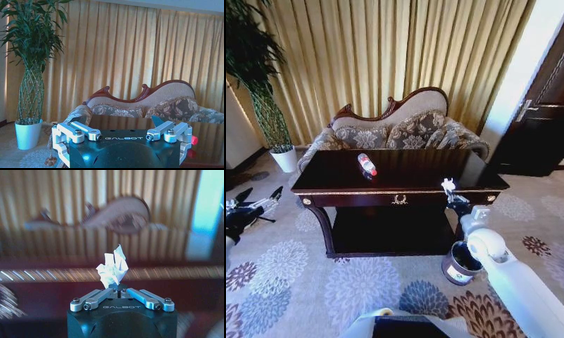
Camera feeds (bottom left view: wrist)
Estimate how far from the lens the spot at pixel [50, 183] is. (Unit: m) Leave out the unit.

2.10

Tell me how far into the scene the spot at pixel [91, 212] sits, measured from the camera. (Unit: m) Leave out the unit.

1.83

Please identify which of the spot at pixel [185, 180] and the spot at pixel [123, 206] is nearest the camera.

spot at pixel [123, 206]

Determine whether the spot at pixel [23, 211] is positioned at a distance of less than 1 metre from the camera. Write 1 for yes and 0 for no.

0

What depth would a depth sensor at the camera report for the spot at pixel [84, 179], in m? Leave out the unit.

2.10

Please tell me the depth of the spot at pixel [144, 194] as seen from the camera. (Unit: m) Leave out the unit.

2.20

